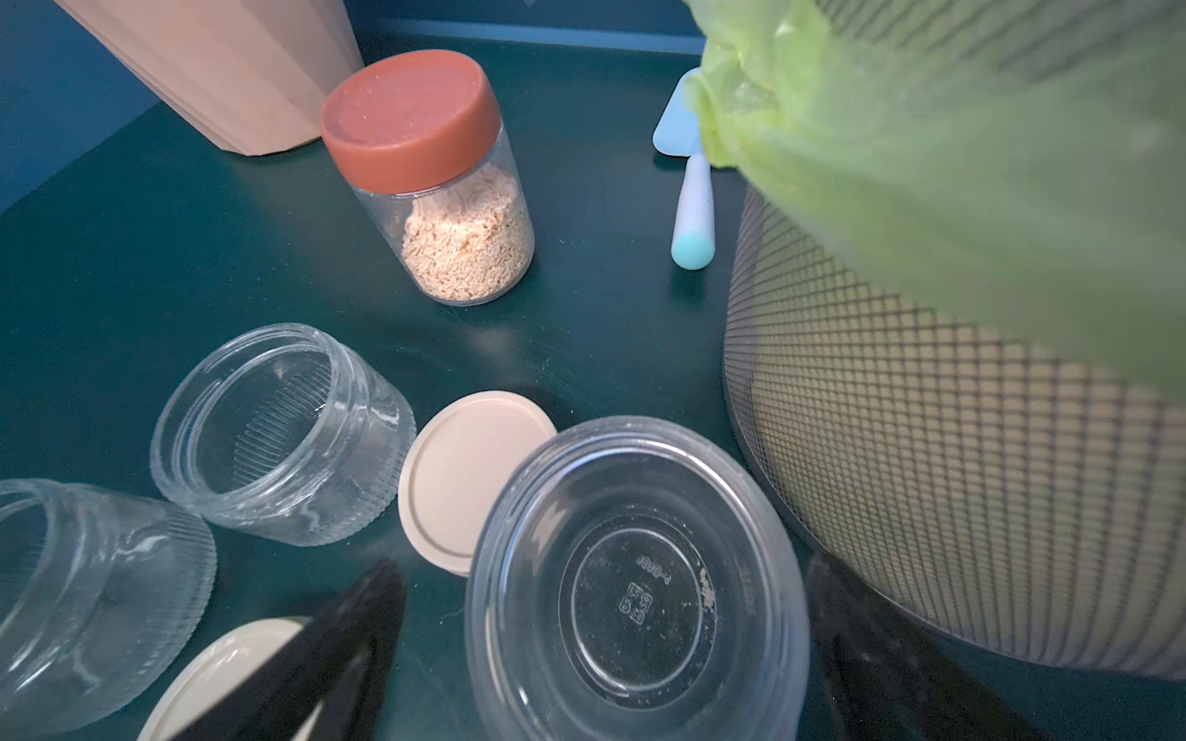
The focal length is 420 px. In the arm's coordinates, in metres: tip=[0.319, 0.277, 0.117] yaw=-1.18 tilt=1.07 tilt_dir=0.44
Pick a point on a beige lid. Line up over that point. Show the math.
Beige lid: pixel (467, 454)
Spot straight below the gripper: (617, 618)
Gap right in the picture: about -0.073 m
Gap up in the picture: about 0.065 m
Picture right, in the arm's axes = (cos(yaw), sin(yaw)) = (cos(-1.18), sin(-1.18)) = (0.381, -0.925)
Picture up, in the arm's axes = (-sin(yaw), cos(yaw)) = (0.925, 0.381)
Move = gap right * picture right + gap up * picture up = -0.073 * (0.381, -0.925) + 0.065 * (0.925, 0.381) = (0.032, 0.092) m
New position = tip + move = (0.319, 0.277) + (0.032, 0.092) = (0.351, 0.369) m
Distance to move = sqrt(0.032^2 + 0.092^2) = 0.097 m
Lined up to begin with (within 0.02 m)? 0.097 >= 0.02, so no
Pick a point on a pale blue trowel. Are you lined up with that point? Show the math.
Pale blue trowel: pixel (677, 132)
Spot straight below the gripper: (617, 618)
Gap right in the picture: about 0.057 m
Gap up in the picture: about 0.312 m
Picture right, in the arm's axes = (cos(yaw), sin(yaw)) = (cos(-1.18), sin(-1.18)) = (0.381, -0.925)
Picture up, in the arm's axes = (-sin(yaw), cos(yaw)) = (0.925, 0.381)
Move = gap right * picture right + gap up * picture up = 0.057 * (0.381, -0.925) + 0.312 * (0.925, 0.381) = (0.310, 0.066) m
New position = tip + move = (0.319, 0.277) + (0.310, 0.066) = (0.629, 0.343) m
Distance to move = sqrt(0.310^2 + 0.066^2) = 0.317 m
Lined up (within 0.02 m)? 0.317 >= 0.02, so no
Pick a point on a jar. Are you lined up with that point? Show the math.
Jar: pixel (414, 134)
Spot straight below the gripper: (617, 618)
Gap right in the picture: about -0.079 m
Gap up in the picture: about 0.160 m
Picture right, in the arm's axes = (cos(yaw), sin(yaw)) = (cos(-1.18), sin(-1.18)) = (0.381, -0.925)
Picture up, in the arm's axes = (-sin(yaw), cos(yaw)) = (0.925, 0.381)
Move = gap right * picture right + gap up * picture up = -0.079 * (0.381, -0.925) + 0.160 * (0.925, 0.381) = (0.118, 0.134) m
New position = tip + move = (0.319, 0.277) + (0.118, 0.134) = (0.437, 0.411) m
Distance to move = sqrt(0.118^2 + 0.134^2) = 0.179 m
Lined up (within 0.02 m)? 0.179 >= 0.02, so no
